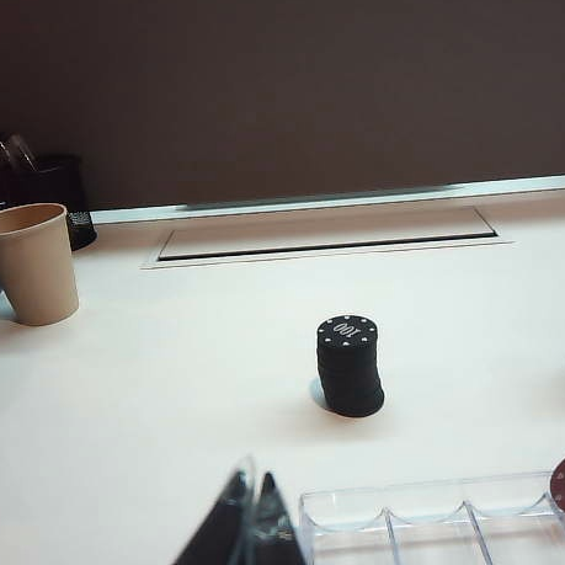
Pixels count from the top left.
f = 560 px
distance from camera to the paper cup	454 mm.
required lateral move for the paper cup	Left.
